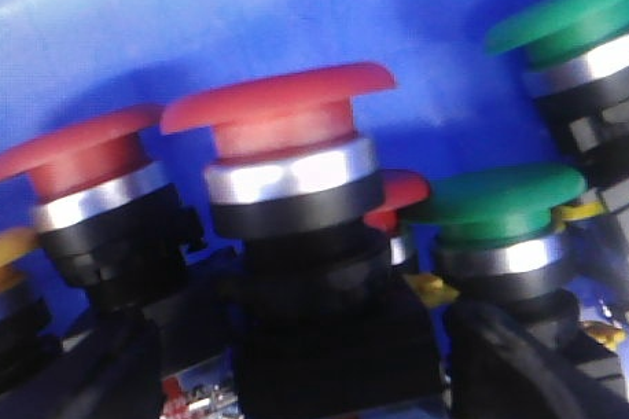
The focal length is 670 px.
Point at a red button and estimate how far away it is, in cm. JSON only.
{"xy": [80, 157], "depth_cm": 13.0}
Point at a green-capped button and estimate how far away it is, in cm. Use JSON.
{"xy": [598, 10], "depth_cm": 13.2}
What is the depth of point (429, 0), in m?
0.161
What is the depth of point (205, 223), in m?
0.156
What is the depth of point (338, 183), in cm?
10.2
